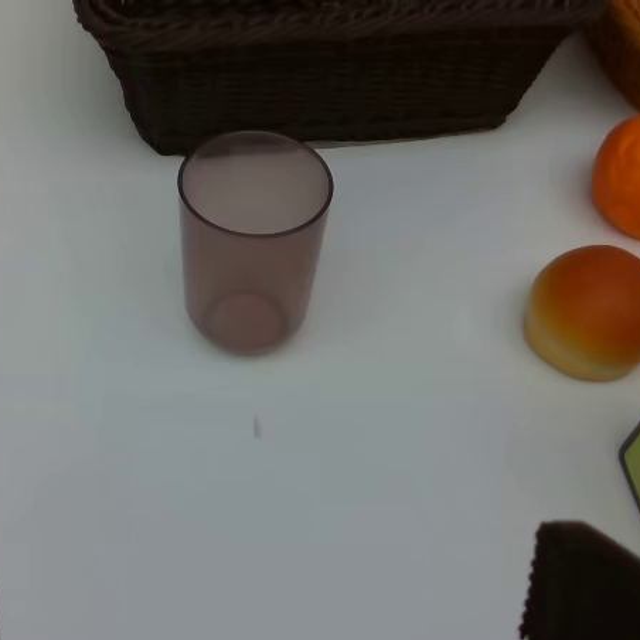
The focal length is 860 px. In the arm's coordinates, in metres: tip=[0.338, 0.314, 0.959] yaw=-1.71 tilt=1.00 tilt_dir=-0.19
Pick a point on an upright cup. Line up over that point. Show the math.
Upright cup: at (254, 240)
Where the gripper would land: below the picture
Gap right in the picture: about 0.017 m
Gap up in the picture: about 0.190 m
Picture right, in the arm's axes = (cos(yaw), sin(yaw)) = (cos(-1.71), sin(-1.71)) = (-0.139, -0.990)
Picture up, in the arm's axes = (-sin(yaw), cos(yaw)) = (0.990, -0.139)
Move = gap right * picture right + gap up * picture up = 0.017 * (-0.139, -0.990) + 0.190 * (0.990, -0.139) = (0.186, -0.043) m
Target = tip + move = (0.338, 0.314) + (0.186, -0.043) = (0.524, 0.271) m
Length of the move = sqrt(0.186^2 + (-0.043)^2) = 0.191 m
Lined up before the move (within 0.02 m)? 0.191 >= 0.02, so no
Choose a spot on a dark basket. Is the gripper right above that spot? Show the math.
Dark basket: at (330, 71)
Where the gripper would land: below the picture
Gap right in the picture: about 0.066 m
Gap up in the picture: about 0.351 m
Picture right, in the arm's axes = (cos(yaw), sin(yaw)) = (cos(-1.71), sin(-1.71)) = (-0.139, -0.990)
Picture up, in the arm's axes = (-sin(yaw), cos(yaw)) = (0.990, -0.139)
Move = gap right * picture right + gap up * picture up = 0.066 * (-0.139, -0.990) + 0.351 * (0.990, -0.139) = (0.338, -0.114) m
Target = tip + move = (0.338, 0.314) + (0.338, -0.114) = (0.676, 0.200) m
Length of the move = sqrt(0.338^2 + (-0.114)^2) = 0.357 m
Lined up (within 0.02 m)? 0.357 >= 0.02, so no
